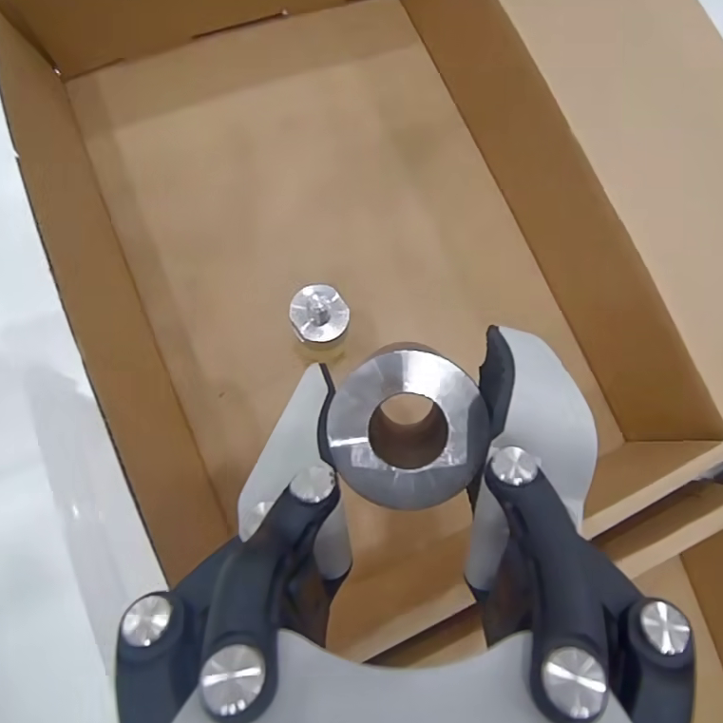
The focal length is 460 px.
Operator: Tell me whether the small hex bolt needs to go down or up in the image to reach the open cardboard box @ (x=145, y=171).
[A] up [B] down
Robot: A
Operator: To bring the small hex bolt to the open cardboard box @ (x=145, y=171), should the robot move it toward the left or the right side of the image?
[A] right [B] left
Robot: B
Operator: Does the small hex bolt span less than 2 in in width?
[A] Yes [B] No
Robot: A
